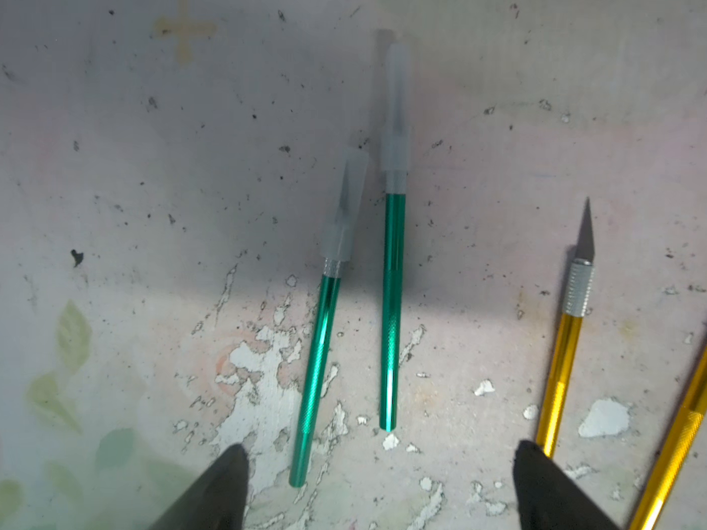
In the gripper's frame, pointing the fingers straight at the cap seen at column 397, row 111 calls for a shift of 0.6 centimeters right and 7.5 centimeters up.
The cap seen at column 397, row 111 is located 10.7 centimeters from the end effector's fingertips.
